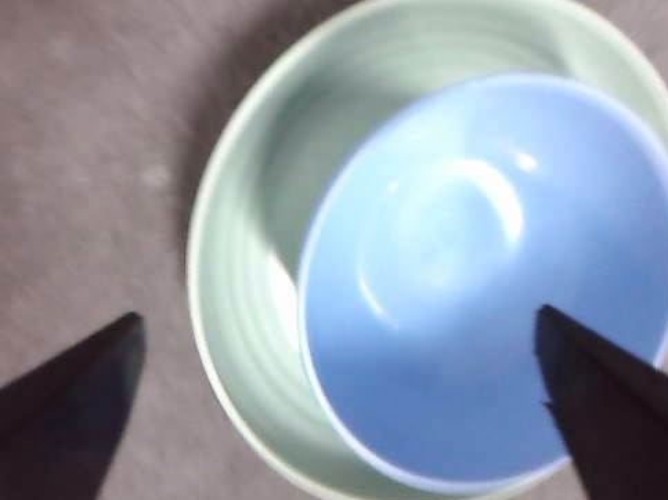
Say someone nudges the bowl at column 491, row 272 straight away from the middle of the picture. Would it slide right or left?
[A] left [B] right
[B] right
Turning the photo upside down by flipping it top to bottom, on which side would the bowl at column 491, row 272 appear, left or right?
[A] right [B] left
[A] right
